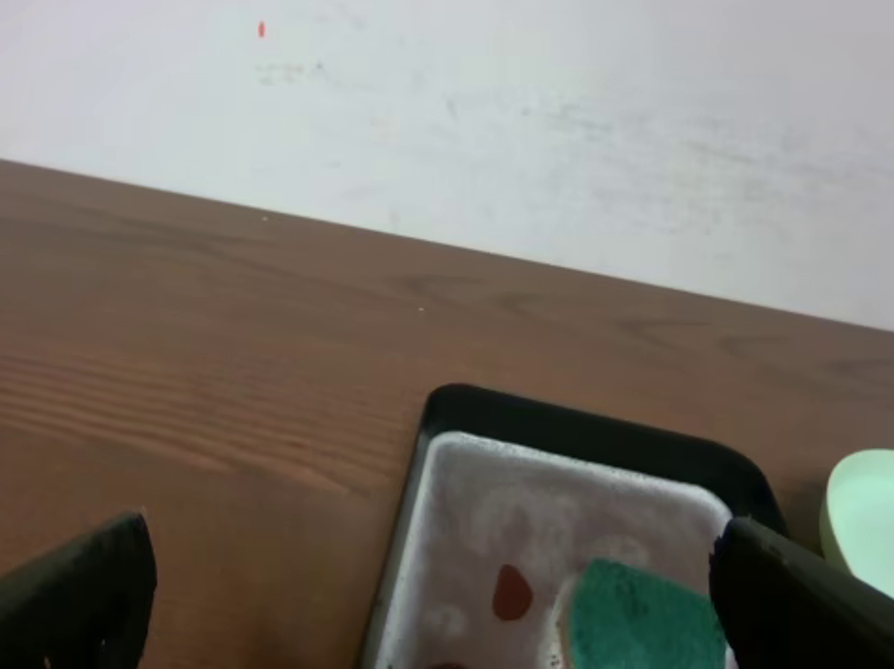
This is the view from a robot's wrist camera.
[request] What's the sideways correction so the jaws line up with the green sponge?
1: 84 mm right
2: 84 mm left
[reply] 1: 84 mm right
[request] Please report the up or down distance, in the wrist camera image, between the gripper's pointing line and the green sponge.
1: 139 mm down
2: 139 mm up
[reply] 1: 139 mm down
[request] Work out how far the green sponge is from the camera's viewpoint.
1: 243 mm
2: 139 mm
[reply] 1: 243 mm
